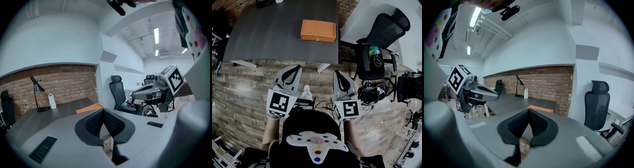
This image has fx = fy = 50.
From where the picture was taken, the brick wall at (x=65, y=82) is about 759 mm away.
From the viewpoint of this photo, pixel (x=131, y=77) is 2494 mm away.
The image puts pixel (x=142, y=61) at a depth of 4322 mm.
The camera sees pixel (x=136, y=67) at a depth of 2711 mm.
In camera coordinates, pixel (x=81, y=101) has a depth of 804 mm.
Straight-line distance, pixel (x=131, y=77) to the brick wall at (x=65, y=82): 2787 mm.
